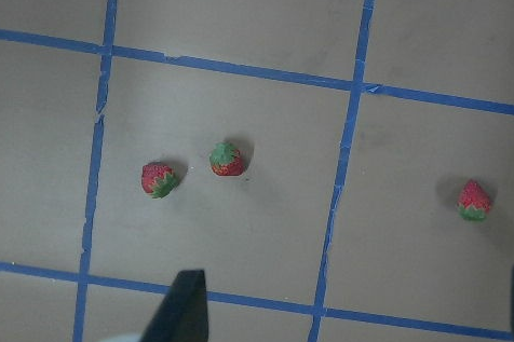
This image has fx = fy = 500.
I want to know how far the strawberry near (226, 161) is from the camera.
46.9 cm
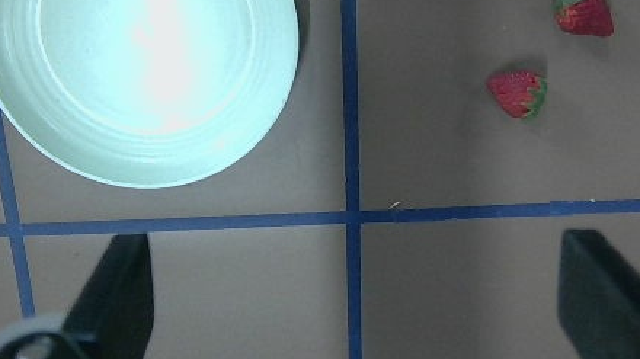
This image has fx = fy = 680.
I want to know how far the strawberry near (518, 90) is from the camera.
42.8 cm
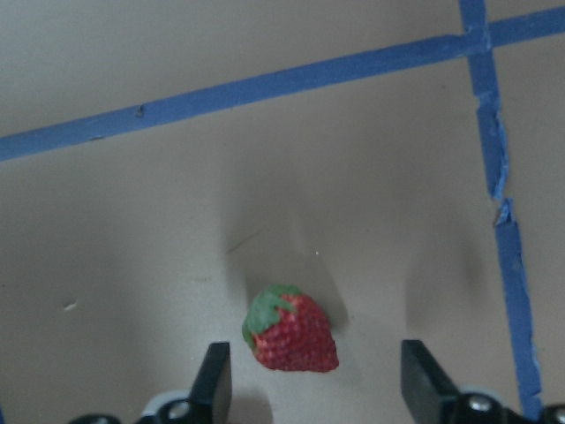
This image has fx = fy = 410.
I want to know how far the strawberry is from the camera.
14.8 cm
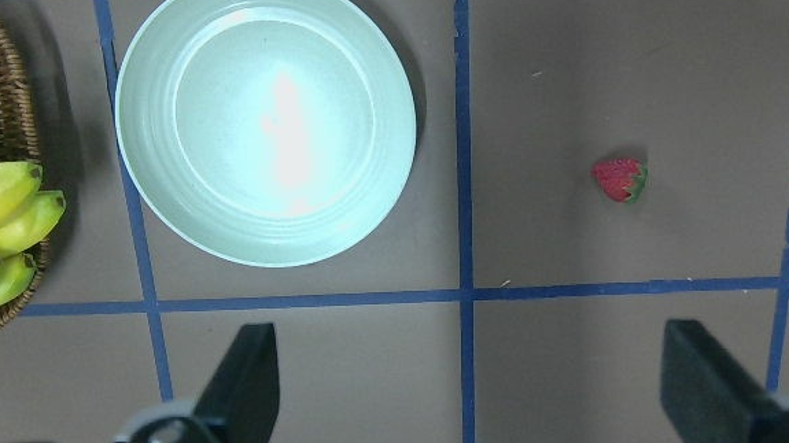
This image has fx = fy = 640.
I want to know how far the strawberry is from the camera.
43.2 cm
